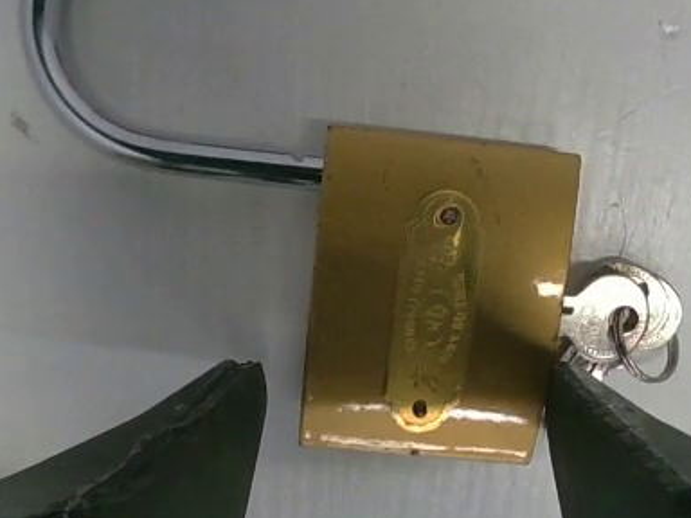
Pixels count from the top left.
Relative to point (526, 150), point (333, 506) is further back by 2.7 centimetres.
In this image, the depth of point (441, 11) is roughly 14.4 centimetres.
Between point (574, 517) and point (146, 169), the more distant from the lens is point (146, 169).
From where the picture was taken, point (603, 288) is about 15.2 centimetres away.
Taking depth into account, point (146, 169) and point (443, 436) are 8.3 centimetres apart.
